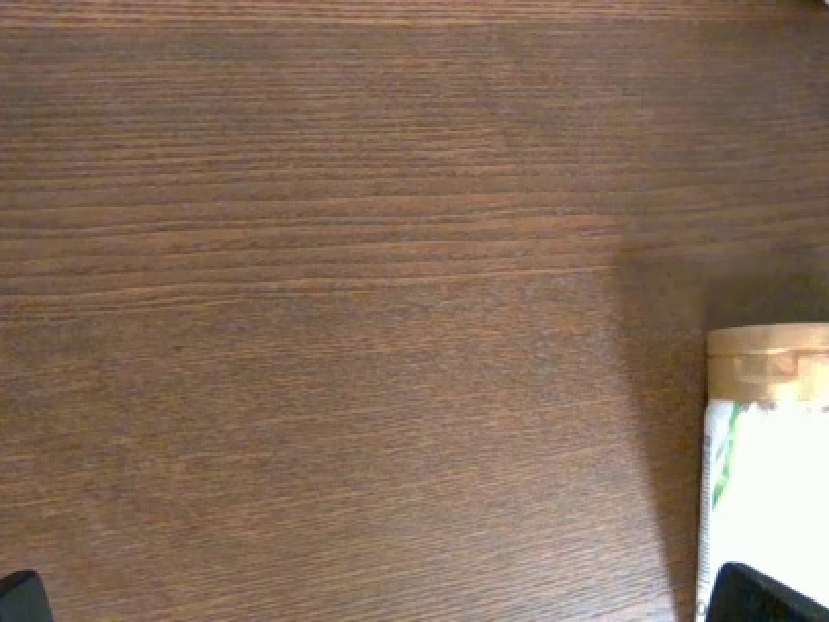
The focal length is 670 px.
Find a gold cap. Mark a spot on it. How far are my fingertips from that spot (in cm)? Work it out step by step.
Where the fingertips would meet: at (377, 605), depth: about 9.5 cm
Gold cap: at (776, 361), depth: about 23.7 cm
Ahead = object depth - fingertip depth = 23.7 - 9.5 = 14.2 cm
Right of the fingertips: about 14.2 cm
Down from the fingertips: about -3.7 cm
Straight-line distance = sqrt(ahead^2 + right^2 + down^2) = sqrt(14.2^2 + 14.2^2 + (-3.7)^2) = 20.4 cm
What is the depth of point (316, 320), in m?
0.249
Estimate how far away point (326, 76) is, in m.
0.258
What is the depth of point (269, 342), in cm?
24.4
